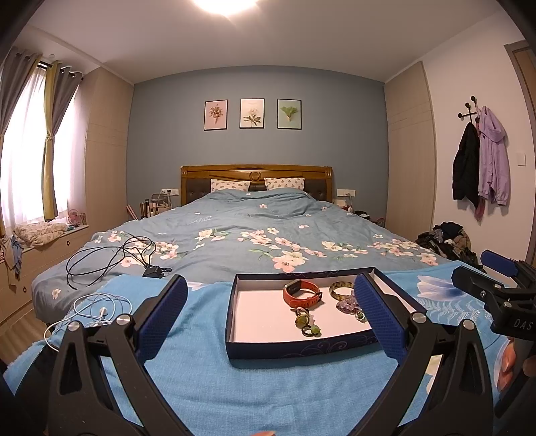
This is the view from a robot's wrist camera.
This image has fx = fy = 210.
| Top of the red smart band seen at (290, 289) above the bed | 2 centimeters |
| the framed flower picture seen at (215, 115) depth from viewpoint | 227 centimeters |
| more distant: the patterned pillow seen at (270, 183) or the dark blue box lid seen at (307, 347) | the patterned pillow |
